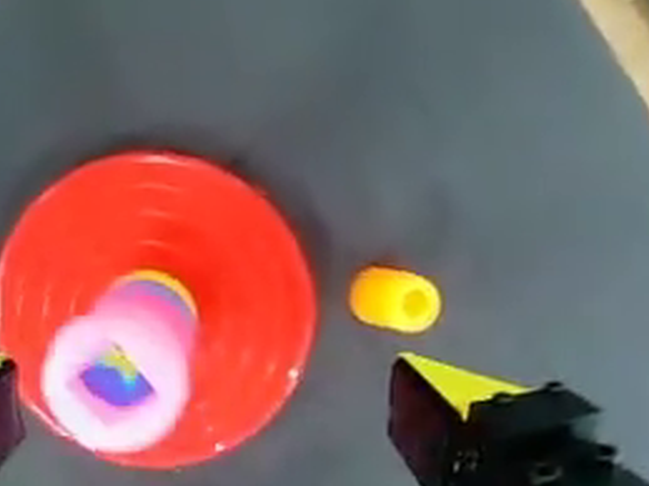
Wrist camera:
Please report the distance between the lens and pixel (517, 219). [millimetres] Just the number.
327
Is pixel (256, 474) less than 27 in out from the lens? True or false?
true
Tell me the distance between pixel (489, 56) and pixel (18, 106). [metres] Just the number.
0.294
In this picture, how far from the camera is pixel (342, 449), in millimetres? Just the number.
301
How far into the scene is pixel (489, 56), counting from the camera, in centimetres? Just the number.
32.3
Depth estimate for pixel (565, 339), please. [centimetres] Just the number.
33.8
